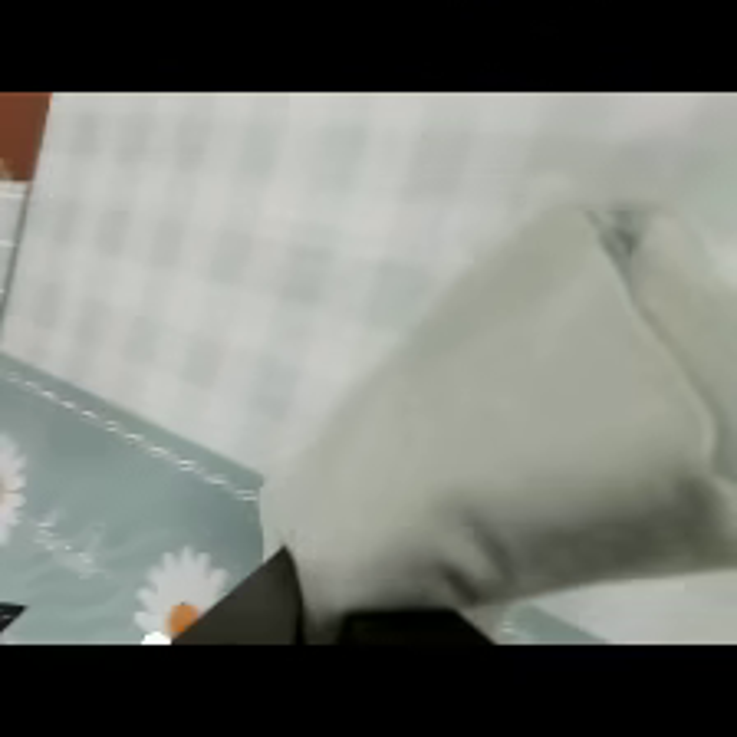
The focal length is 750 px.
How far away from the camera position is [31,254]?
0.749 meters

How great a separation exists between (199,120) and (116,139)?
111 millimetres

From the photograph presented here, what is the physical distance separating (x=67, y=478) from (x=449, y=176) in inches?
17.33

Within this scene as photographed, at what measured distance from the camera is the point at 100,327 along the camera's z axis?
2.199 feet

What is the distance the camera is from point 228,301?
56.6 cm

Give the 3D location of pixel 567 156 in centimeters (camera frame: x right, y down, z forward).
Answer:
(12.9, -13.2, 39.5)

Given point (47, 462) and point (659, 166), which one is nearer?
point (659, 166)

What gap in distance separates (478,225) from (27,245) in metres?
0.504

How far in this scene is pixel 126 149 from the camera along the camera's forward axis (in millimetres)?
656

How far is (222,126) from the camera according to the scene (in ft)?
1.895

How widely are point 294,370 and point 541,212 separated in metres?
0.195

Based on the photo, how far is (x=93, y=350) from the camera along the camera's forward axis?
0.676 meters

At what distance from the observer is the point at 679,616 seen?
36.0 centimetres

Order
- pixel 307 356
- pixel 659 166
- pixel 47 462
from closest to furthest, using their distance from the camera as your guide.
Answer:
pixel 659 166 < pixel 307 356 < pixel 47 462

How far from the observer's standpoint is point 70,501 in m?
0.682

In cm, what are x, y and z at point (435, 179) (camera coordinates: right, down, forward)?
(6.9, -13.7, 44.8)

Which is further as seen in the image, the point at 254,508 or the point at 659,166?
the point at 254,508

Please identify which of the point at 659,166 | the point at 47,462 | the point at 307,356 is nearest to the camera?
the point at 659,166

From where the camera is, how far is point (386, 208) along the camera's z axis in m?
0.473

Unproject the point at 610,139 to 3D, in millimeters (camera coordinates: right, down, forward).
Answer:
(146, -136, 381)

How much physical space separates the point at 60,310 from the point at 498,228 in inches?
17.71

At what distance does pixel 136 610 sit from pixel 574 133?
463mm

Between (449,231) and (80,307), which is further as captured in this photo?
(80,307)
